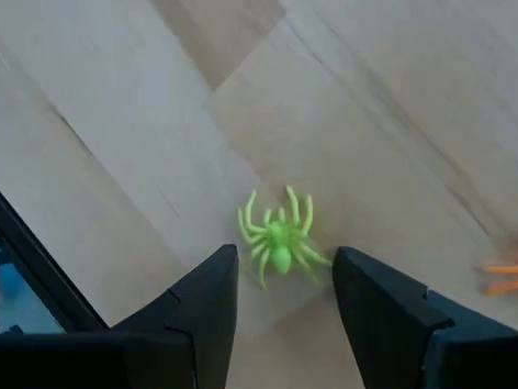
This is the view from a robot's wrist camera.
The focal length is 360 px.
What's the horizontal offset of the lime-green spider decoration from the tool tip in this view? Measure in mm. Number only. Use signs: + is right. -> -4
In the picture from the camera on the wrist, what's the up/down difference between the lime-green spider decoration and the gripper's direction line? Measure in mm. Number only. Use signs: + is down. -> -6
